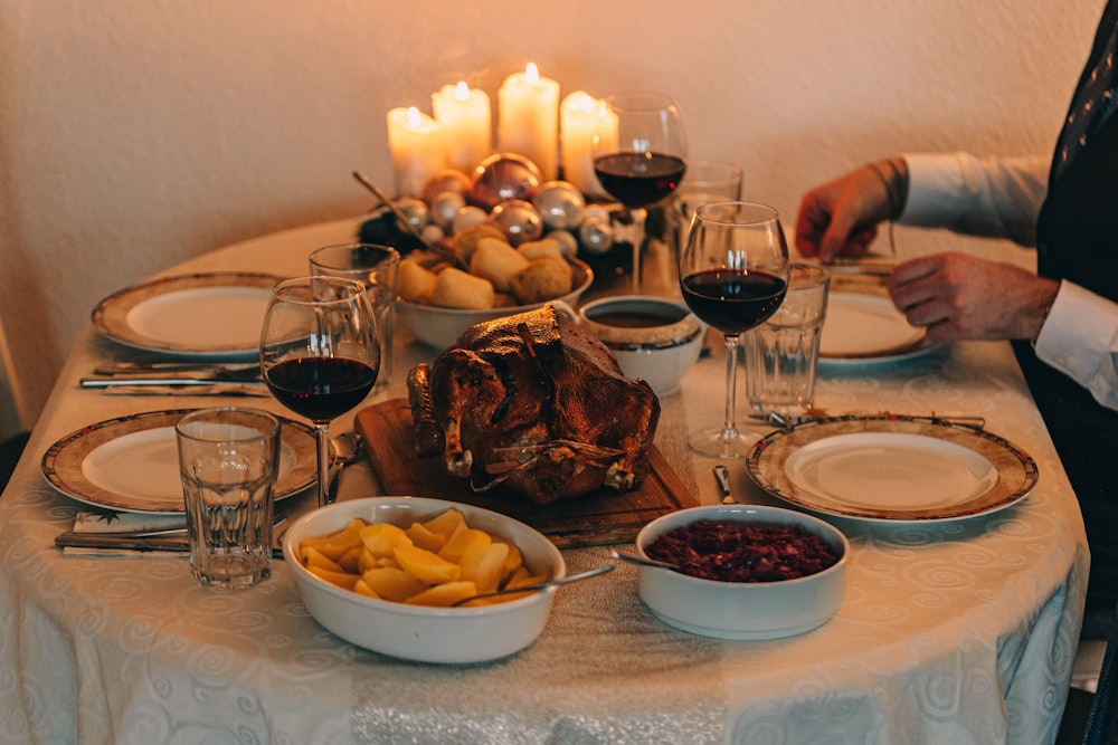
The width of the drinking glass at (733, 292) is 0.1 m.
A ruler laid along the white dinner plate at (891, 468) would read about 0.3 m.
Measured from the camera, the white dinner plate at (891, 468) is 1.8 m away.
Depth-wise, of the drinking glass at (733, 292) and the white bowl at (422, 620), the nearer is the white bowl.
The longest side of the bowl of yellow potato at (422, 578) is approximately 0.2 m.
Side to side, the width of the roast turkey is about 0.2 m.
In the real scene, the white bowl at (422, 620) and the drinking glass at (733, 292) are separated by 0.5 m, point to point.
